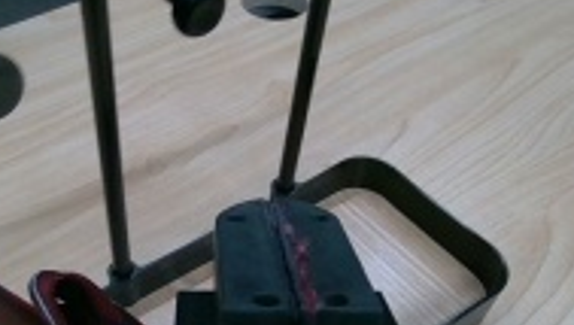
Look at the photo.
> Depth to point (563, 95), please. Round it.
44 cm
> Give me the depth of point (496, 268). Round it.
30 cm
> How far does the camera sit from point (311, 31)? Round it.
26 cm
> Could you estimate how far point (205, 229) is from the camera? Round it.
33 cm
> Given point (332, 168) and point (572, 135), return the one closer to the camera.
point (332, 168)
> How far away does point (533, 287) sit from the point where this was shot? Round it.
33 cm
